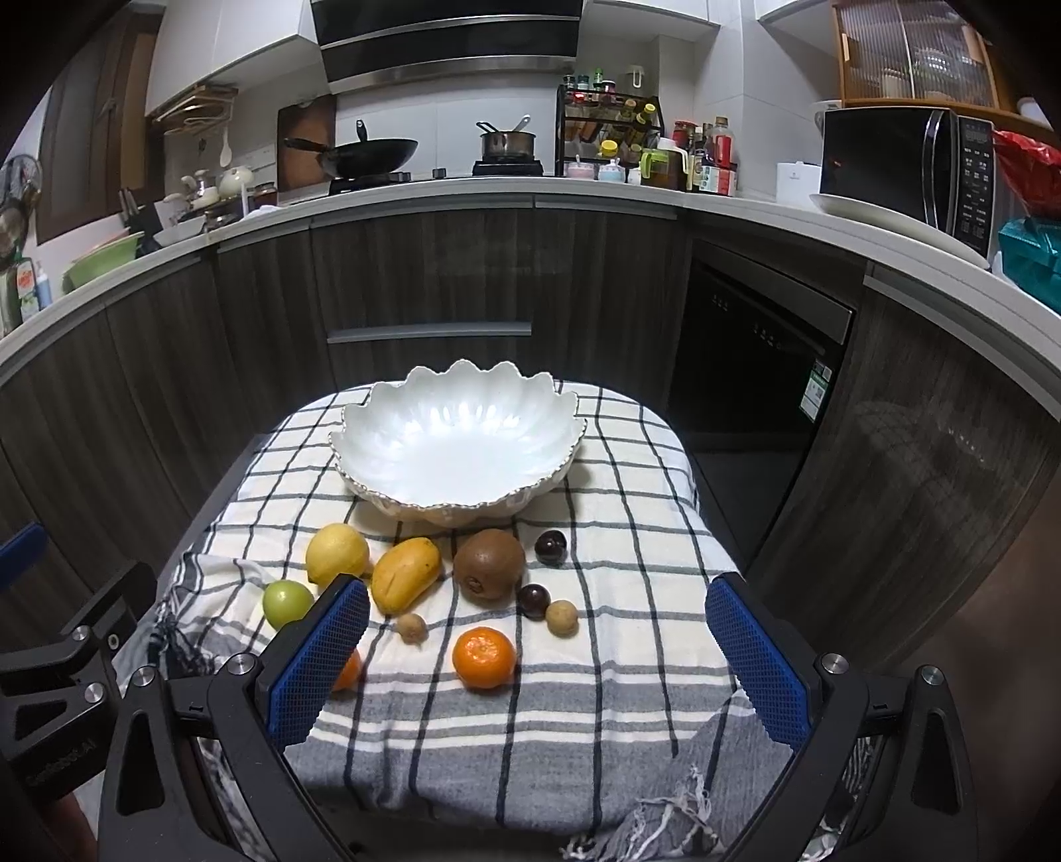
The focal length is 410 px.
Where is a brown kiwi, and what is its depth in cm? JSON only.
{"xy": [491, 561], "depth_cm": 31.6}
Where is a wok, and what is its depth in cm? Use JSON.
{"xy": [366, 156], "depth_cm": 87.9}
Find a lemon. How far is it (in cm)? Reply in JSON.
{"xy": [337, 549], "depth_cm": 31.3}
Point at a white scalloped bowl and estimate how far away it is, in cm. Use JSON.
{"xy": [462, 444], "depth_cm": 51.0}
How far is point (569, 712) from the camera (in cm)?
25.2
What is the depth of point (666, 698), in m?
0.257
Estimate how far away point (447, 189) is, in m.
0.801
